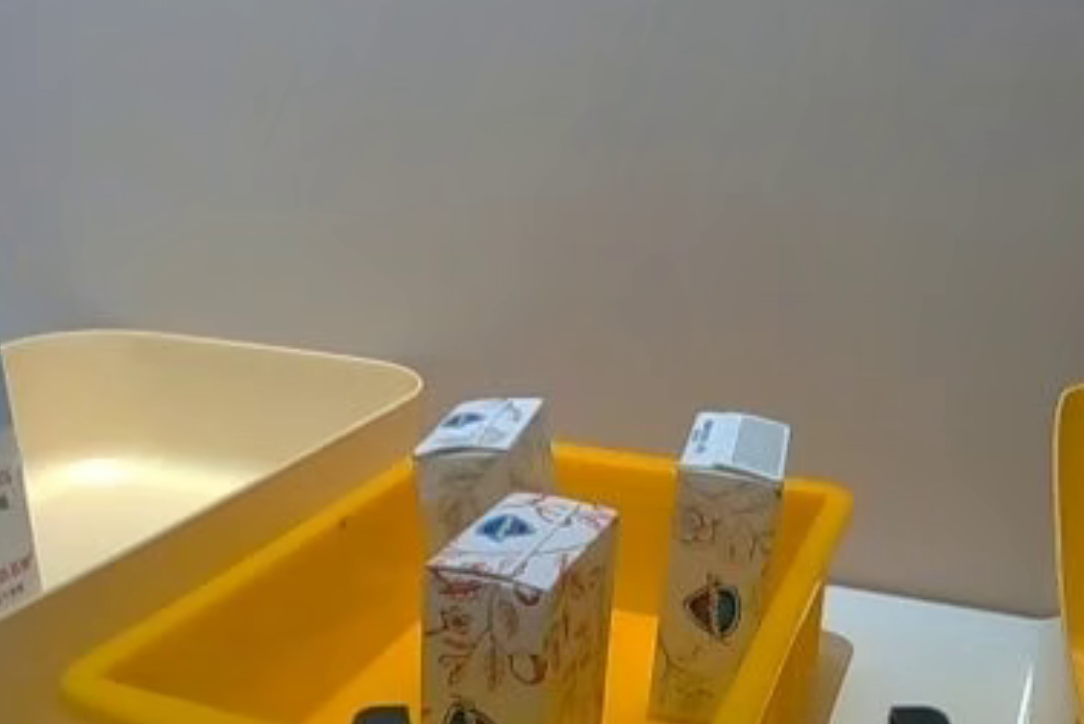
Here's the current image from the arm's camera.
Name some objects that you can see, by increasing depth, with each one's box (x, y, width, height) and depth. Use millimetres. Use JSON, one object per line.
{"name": "small patterned box", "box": [649, 412, 141, 312], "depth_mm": 369}
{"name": "small patterned box", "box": [412, 398, 142, 156], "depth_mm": 379}

